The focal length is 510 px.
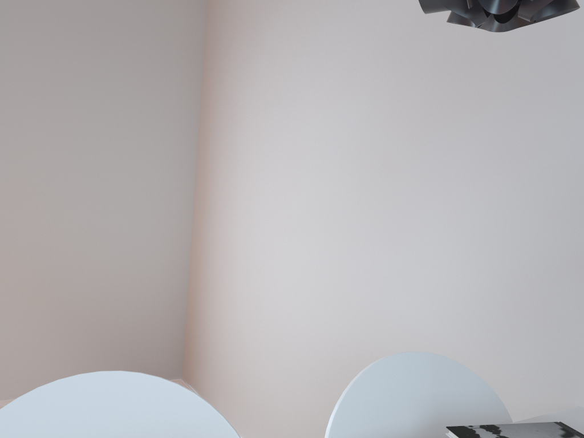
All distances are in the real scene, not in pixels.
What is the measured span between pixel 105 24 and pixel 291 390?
80.1 inches

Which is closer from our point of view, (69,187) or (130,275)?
(69,187)

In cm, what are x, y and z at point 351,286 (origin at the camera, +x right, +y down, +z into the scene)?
(24, 24, 166)

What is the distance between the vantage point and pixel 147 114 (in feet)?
9.08

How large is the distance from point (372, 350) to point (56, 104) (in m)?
1.97

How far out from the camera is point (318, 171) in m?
1.85

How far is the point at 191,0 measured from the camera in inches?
112

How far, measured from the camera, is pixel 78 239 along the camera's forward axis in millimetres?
2625

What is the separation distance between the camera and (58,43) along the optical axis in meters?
2.52

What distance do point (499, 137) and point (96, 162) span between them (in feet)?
6.77

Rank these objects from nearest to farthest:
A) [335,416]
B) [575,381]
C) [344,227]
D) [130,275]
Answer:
[335,416] < [575,381] < [344,227] < [130,275]

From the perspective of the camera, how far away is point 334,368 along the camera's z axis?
1.71 metres

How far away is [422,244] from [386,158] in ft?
0.98

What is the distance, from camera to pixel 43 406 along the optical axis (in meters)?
0.70

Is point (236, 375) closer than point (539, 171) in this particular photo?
No

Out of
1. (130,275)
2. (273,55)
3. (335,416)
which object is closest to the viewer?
(335,416)

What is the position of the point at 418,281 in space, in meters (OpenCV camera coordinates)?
(0.39, 0.19, 1.40)

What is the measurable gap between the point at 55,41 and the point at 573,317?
8.21ft

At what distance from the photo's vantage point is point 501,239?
1.19m

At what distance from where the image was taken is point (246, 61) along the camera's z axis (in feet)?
7.93

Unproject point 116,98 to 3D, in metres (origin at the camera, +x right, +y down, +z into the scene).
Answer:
(-0.85, -0.61, 2.68)

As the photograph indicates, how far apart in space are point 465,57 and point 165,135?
188 cm

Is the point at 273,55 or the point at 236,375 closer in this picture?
the point at 273,55
